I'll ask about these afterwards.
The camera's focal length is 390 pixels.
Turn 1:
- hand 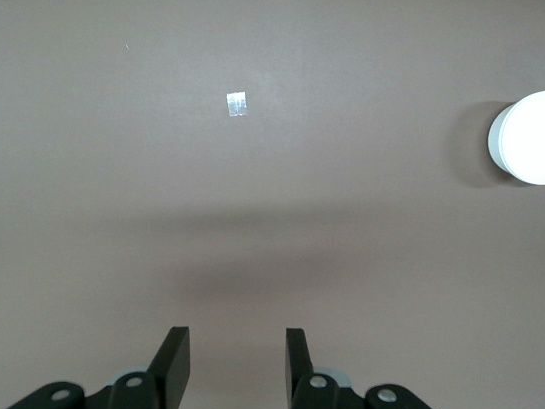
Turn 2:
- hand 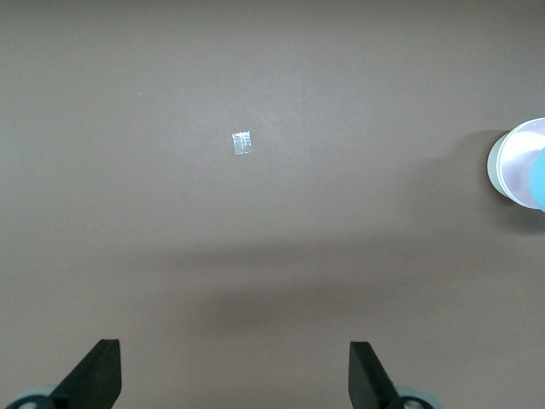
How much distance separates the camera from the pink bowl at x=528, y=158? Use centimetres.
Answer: 52.0 cm.
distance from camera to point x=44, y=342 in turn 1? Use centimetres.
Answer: 55.9 cm.
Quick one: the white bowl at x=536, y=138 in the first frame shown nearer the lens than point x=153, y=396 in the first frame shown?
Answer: No.
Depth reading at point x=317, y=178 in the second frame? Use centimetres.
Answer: 55.6 cm.
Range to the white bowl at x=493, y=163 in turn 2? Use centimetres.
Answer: 53.5 cm.
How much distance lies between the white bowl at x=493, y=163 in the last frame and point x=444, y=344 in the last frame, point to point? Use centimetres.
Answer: 27.0 cm.
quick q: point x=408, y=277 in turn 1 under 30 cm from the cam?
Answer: No.
